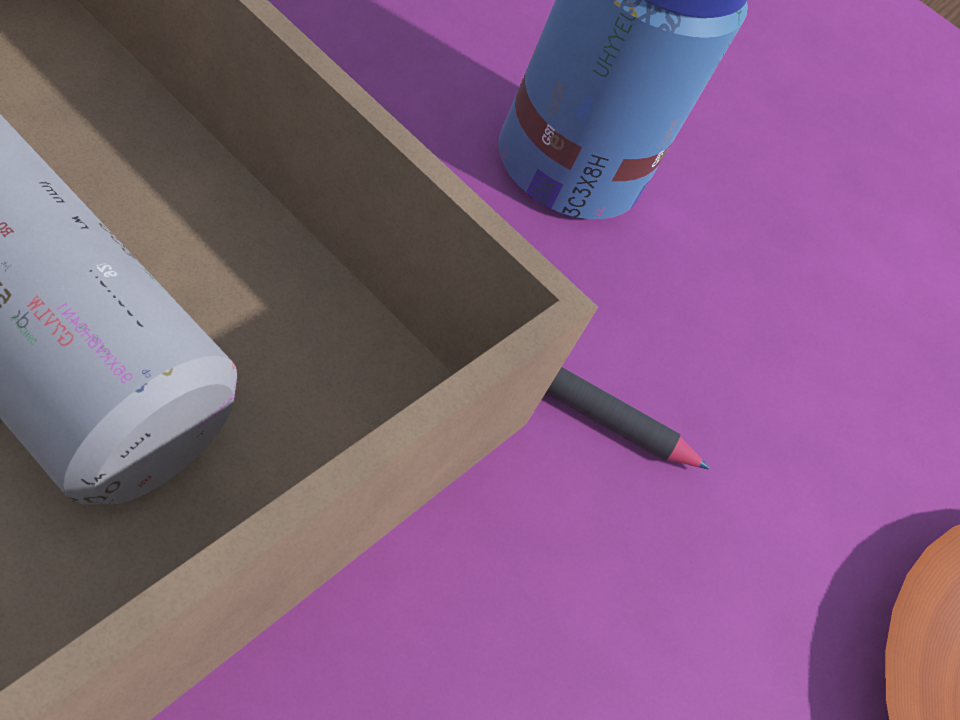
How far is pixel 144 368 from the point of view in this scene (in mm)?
305

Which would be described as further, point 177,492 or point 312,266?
point 312,266

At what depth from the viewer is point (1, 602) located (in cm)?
31.8

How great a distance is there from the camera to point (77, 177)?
0.42 metres

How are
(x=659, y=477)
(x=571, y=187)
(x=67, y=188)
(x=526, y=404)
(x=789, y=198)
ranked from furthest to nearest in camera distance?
1. (x=789, y=198)
2. (x=571, y=187)
3. (x=659, y=477)
4. (x=526, y=404)
5. (x=67, y=188)

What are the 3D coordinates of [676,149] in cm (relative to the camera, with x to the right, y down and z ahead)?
(10.0, -10.7, 54.4)

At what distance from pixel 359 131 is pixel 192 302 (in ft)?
0.29

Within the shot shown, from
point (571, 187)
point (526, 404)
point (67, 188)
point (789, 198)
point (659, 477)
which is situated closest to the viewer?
point (67, 188)

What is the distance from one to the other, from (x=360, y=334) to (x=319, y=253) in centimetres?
4.2

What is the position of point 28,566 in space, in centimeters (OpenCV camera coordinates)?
(-13.7, 6.3, 32.6)

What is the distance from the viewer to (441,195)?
370 millimetres

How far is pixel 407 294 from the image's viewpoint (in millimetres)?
412

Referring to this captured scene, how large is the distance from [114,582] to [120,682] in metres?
0.07

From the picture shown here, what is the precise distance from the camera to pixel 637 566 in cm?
39.4

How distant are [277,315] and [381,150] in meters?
0.08

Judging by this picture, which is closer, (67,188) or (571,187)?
(67,188)

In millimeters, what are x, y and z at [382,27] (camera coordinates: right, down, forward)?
(-48, -165, 531)

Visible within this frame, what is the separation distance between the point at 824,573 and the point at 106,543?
26.5cm

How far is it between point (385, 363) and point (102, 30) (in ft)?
0.67

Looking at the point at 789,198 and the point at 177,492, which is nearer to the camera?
the point at 177,492

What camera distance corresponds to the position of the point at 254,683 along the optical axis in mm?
329

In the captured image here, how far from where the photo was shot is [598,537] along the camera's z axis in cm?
39.6

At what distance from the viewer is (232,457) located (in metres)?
0.37
